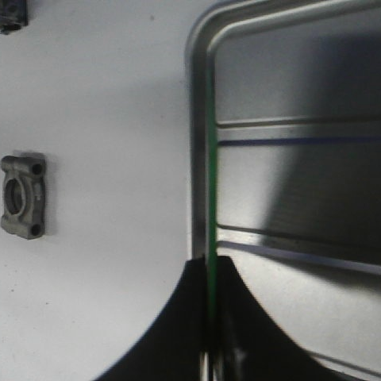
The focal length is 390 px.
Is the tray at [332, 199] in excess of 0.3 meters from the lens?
No.
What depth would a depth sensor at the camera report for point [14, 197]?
About 0.281 meters.
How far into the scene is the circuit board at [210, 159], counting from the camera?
About 0.172 meters.
